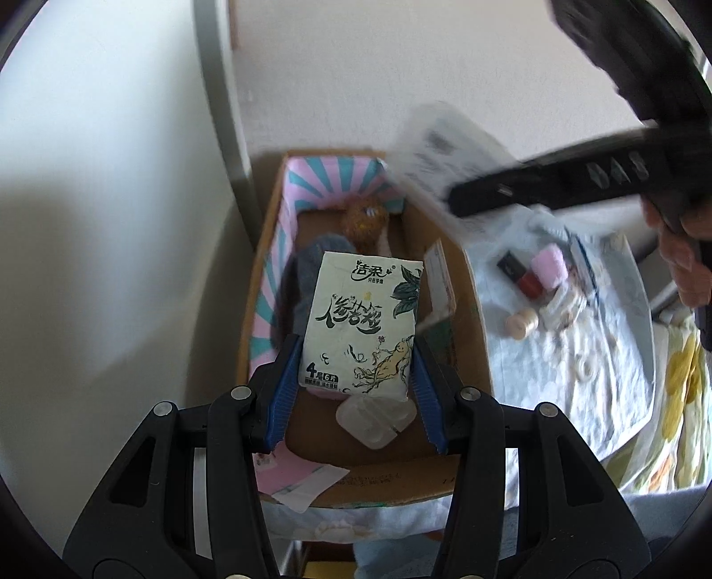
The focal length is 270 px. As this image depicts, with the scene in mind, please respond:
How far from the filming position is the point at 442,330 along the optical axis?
23.1 centimetres

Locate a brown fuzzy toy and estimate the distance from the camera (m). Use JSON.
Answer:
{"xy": [365, 218], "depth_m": 0.320}

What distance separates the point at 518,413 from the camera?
6.9 cm

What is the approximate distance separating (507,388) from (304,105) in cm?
38.8

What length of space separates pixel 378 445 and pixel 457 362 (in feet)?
0.332

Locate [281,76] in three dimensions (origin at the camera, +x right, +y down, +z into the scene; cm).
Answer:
(-7.5, -21.5, 21.9)

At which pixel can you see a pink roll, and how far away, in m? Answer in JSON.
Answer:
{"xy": [550, 263], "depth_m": 0.310}

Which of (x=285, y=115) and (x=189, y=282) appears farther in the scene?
(x=285, y=115)

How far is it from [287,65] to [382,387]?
0.294 m

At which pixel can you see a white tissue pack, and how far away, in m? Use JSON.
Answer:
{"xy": [363, 328], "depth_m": 0.116}

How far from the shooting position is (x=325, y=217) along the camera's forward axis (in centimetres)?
35.7

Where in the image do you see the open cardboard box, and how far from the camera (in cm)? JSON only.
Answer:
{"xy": [472, 307], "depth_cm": 20.1}

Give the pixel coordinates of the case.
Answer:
[441,156]

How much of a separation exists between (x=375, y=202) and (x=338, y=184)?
0.053m

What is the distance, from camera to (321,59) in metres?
0.205

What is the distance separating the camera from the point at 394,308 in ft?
0.389

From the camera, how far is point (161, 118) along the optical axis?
5.06 inches

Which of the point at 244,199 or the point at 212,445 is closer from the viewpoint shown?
the point at 212,445

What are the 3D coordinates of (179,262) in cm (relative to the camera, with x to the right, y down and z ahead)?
(-13.5, -1.6, 18.1)

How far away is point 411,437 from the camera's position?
23.1cm

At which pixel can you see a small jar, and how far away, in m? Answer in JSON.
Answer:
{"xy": [521, 323], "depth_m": 0.288}

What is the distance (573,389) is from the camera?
256 millimetres

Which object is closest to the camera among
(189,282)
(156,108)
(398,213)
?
(156,108)
